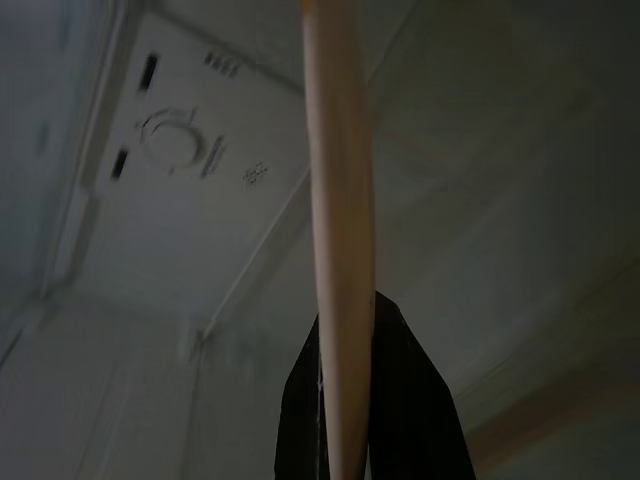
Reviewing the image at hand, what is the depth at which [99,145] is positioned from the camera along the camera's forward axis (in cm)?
29.4

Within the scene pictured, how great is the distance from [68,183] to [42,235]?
0.073 metres

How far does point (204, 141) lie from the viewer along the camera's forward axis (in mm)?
294

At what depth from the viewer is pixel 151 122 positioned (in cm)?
28.4

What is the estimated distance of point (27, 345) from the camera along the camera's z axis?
37.2 centimetres

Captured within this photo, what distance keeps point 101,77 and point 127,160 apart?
0.063 m

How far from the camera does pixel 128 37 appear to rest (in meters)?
0.247

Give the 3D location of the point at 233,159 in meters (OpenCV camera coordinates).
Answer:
(-0.065, -0.057, 0.304)

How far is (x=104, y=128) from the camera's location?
0.936ft

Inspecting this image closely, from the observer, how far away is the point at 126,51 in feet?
0.825

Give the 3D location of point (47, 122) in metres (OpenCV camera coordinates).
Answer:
(-0.190, -0.079, 0.282)

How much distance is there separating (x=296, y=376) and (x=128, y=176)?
0.291m

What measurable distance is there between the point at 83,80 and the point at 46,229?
154 millimetres

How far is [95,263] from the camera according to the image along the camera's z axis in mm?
390

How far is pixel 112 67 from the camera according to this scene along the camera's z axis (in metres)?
0.257

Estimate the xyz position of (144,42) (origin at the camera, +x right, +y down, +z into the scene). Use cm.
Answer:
(-10.9, -11.9, 25.0)
